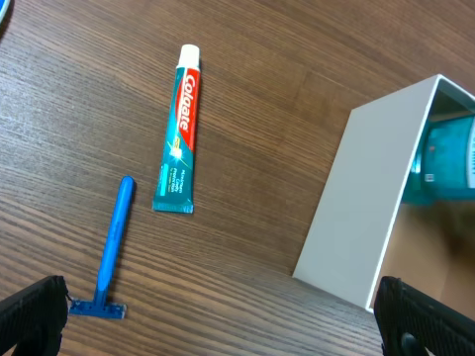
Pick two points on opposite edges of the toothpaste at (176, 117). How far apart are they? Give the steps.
True size ≈ 13.7 cm
Edges: (172, 212), (180, 53)
Size in pixels = √((180 - 172)² + (212 - 53)²) = 159 px
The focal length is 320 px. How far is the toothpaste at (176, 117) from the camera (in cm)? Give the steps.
Depth = focal length · true size / size in pixels = 320 · 13.7 / 159 = 27.6 cm
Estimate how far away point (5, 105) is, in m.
0.249
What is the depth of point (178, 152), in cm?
26.9
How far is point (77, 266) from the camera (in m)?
0.254
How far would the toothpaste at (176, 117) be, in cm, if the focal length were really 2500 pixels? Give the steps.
Depth = focal length · true size / size in pixels = 2500 · 13.7 / 159 = 215.4 cm
